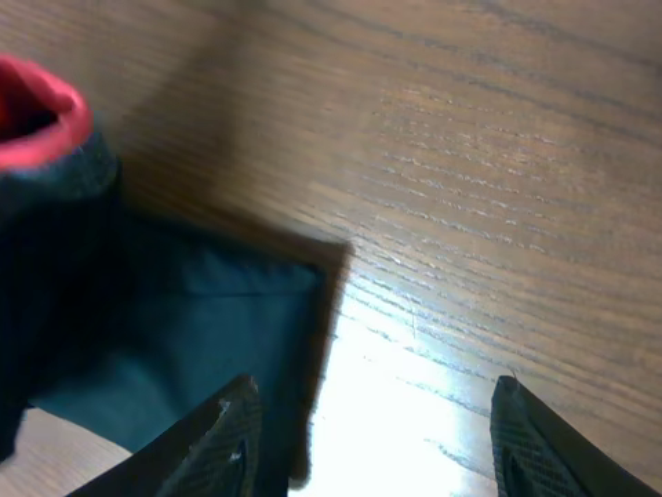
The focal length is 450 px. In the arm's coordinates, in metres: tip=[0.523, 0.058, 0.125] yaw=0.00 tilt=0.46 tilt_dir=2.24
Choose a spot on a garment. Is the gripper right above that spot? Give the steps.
Garment: at (112, 309)
Going straight down, the gripper lands at: (457, 299)
Error right in the picture ≈ -0.216 m
Error up in the picture ≈ -0.019 m
Picture right, in the arm's axes = (cos(yaw), sin(yaw)) = (cos(0.00), sin(0.00)) = (1.000, 0.000)
Picture up, in the arm's axes = (-sin(yaw), cos(yaw)) = (0.000, 1.000)
Move = error right × picture right + error up × picture up = -0.216 × (1.000, 0.000) + (-0.019) × (0.000, 1.000) = (-0.216, -0.019) m
Goal = tip + move = (0.523, 0.058) + (-0.216, -0.019) = (0.307, 0.039) m
Length of the move = √((-0.216)² + (-0.019)²) = 0.217 m
Lined up (within 0.02 m)? 0.217 ≥ 0.02, so no
